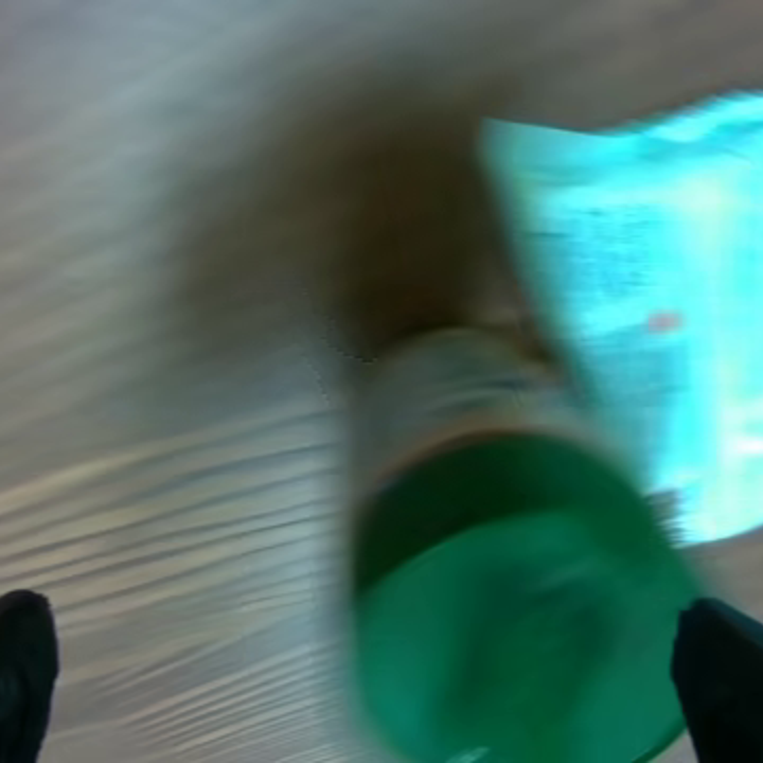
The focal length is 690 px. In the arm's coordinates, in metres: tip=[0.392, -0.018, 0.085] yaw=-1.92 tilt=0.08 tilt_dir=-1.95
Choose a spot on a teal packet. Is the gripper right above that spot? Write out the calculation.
Teal packet: pixel (700, 223)
Spot straight below the gripper: (361, 542)
Error right in the picture: about 0.078 m
Error up in the picture: about 0.040 m
Picture right, in the arm's axes = (cos(yaw), sin(yaw)) = (cos(-1.92), sin(-1.92)) = (-0.342, -0.940)
Picture up, in the arm's axes = (-sin(yaw), cos(yaw)) = (0.940, -0.342)
Move = error right * picture right + error up * picture up = 0.078 * (-0.342, -0.940) + 0.040 * (0.940, -0.342) = (0.011, -0.087) m
Goal = tip + move = (0.392, -0.018) + (0.011, -0.087) = (0.403, -0.105) m
Distance to move = sqrt(0.011^2 + (-0.087)^2) = 0.088 m
Lined up (within 0.02 m)? 0.088 >= 0.02, so no
